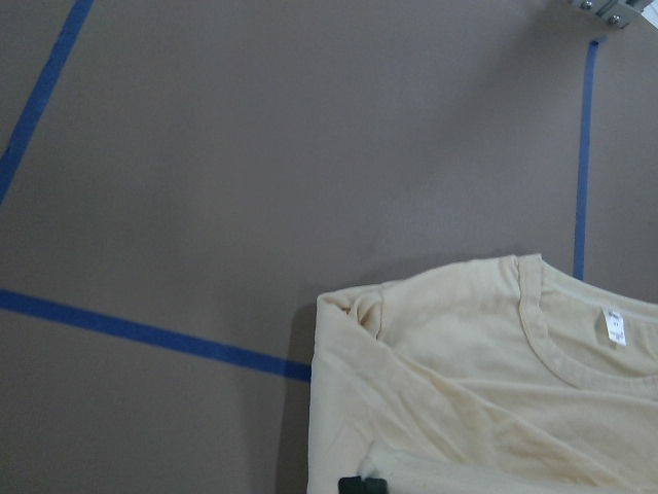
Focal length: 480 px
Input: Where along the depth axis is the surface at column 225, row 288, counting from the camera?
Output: approximately 293 millimeters
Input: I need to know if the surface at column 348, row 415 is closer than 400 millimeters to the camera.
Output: yes
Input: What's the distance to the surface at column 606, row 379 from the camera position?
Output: approximately 358 millimeters
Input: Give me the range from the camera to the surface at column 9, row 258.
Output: approximately 263 millimeters
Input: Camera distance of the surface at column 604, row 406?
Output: approximately 351 millimeters
